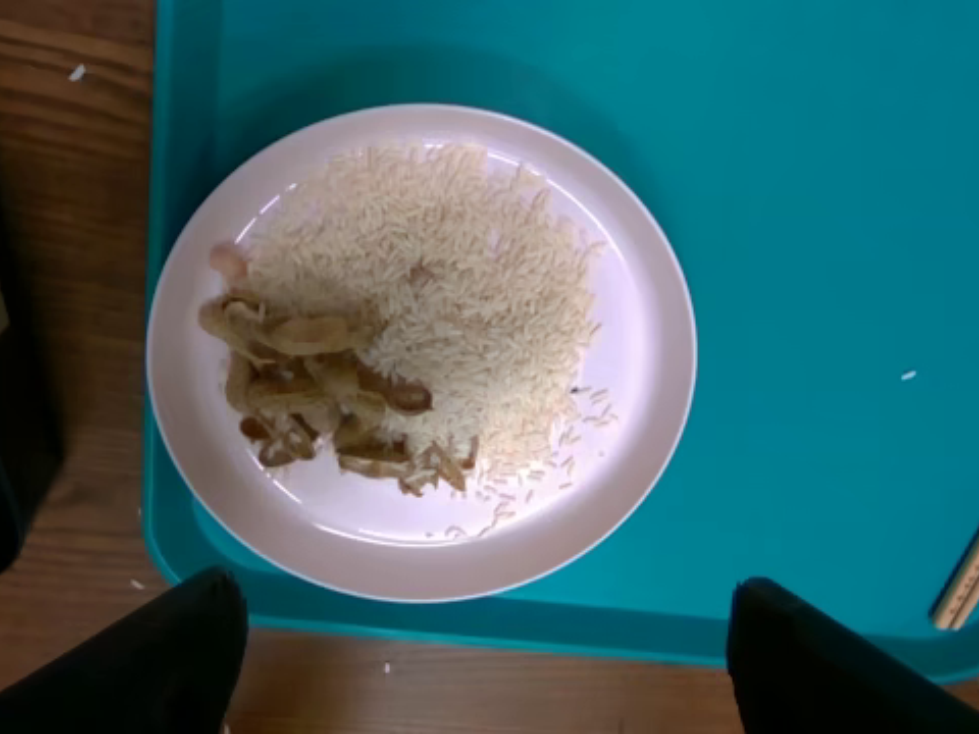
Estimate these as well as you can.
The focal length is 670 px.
- Is the robot hand farther right than the teal tray at [876, 151]?
- no
- Suppose the gripper slides to the right. Is it moving toward the white plate at [380, 543]?
- no
- As pictured, is the rice at [417, 243] to the right or the left of the gripper fingers?
- left
- Would 12 inches of travel straight ahead put the fingertips further forward than the white plate at [380, 543]?
- yes
